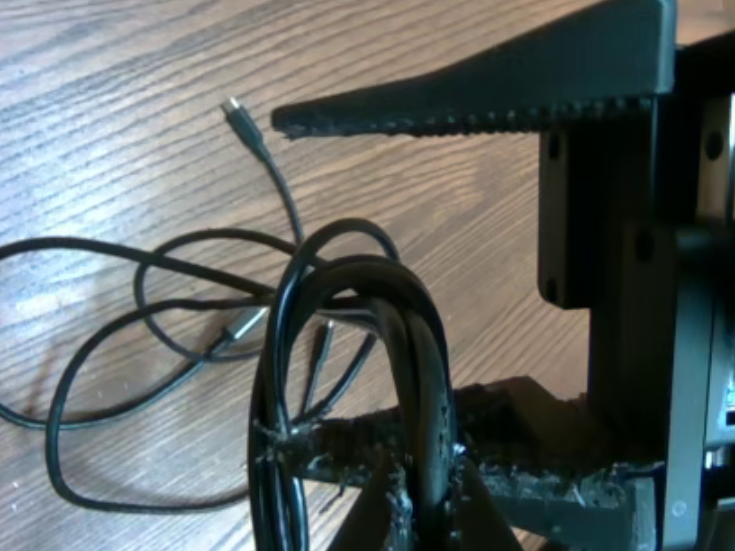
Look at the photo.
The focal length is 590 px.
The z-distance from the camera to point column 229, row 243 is 36.9 cm.
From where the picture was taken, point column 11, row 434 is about 30.8 cm away.
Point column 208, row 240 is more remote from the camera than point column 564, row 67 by 25.7 cm.
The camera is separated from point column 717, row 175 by 11.2 cm.
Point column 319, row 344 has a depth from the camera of 39.3 cm.
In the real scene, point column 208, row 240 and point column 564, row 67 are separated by 28.9 cm, point to point.
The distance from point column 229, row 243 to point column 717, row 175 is 30.0 cm.
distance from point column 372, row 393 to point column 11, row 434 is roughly 20.7 cm
